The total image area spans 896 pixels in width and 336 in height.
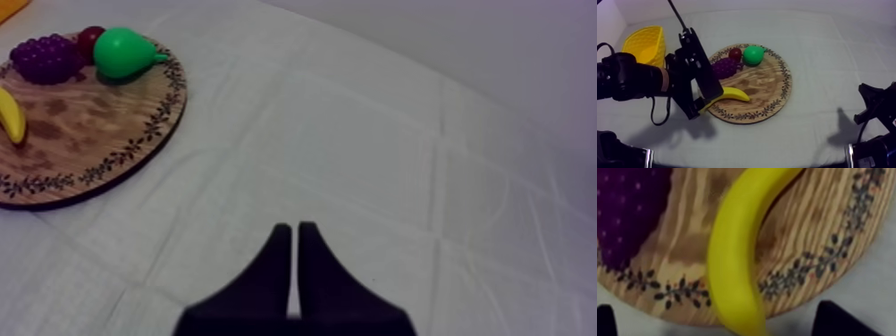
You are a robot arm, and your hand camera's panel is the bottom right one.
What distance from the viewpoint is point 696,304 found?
269mm

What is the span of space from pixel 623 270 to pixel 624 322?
1.95 inches

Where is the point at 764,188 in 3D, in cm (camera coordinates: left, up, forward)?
(-1.4, 4.8, 24.5)

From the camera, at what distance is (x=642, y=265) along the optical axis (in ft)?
0.92

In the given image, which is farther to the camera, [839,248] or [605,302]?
[605,302]

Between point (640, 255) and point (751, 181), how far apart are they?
12.0 centimetres

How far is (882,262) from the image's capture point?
0.26 metres

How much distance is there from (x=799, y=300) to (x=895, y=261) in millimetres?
88

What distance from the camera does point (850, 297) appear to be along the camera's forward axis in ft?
0.84

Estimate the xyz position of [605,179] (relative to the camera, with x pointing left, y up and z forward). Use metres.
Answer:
(0.114, 0.060, 0.245)

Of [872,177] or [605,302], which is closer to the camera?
[872,177]

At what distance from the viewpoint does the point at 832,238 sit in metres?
0.26

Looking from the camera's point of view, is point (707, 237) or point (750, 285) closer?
point (750, 285)

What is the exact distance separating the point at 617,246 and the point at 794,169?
158 mm

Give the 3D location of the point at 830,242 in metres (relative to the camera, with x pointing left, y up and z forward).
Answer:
(-0.067, 0.008, 0.255)

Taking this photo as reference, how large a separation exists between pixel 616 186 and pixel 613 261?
64 millimetres

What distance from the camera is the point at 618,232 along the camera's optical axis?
0.25m

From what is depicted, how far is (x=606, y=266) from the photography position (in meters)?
0.26

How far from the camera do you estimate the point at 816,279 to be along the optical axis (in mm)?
253

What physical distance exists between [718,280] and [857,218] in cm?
12.0

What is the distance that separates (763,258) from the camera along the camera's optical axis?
0.880 feet
